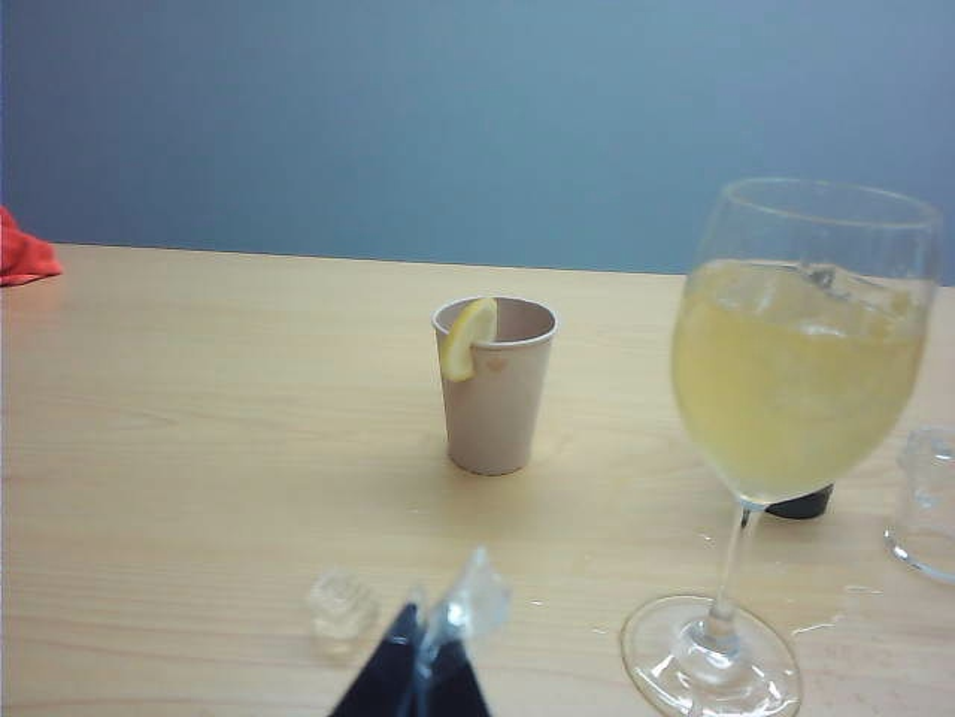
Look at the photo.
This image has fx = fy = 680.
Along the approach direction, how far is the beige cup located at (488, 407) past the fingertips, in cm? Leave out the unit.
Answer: 26.1
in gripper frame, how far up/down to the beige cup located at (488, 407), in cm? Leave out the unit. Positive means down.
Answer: 13.2
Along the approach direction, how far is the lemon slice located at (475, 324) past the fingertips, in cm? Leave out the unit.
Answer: 25.9
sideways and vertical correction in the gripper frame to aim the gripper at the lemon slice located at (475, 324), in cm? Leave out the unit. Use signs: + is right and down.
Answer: -0.1, 7.8
